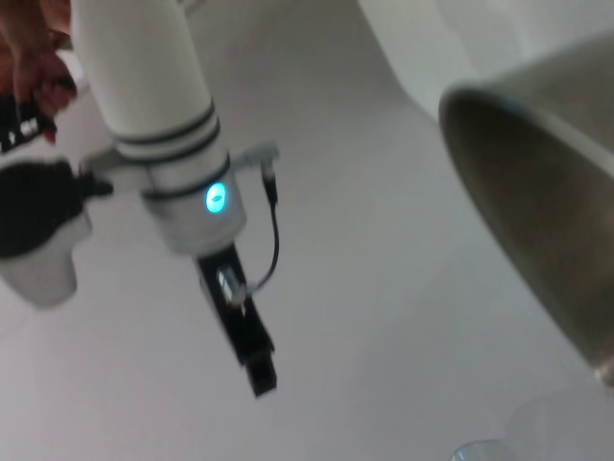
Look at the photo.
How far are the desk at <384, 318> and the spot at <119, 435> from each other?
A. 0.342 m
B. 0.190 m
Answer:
A. 0.342 m
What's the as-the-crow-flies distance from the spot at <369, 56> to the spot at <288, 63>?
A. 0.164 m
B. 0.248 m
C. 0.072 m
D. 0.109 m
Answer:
D. 0.109 m
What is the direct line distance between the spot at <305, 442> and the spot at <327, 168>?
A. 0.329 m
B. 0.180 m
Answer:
A. 0.329 m
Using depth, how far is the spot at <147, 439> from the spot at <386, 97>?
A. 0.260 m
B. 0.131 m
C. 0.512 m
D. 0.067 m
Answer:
C. 0.512 m
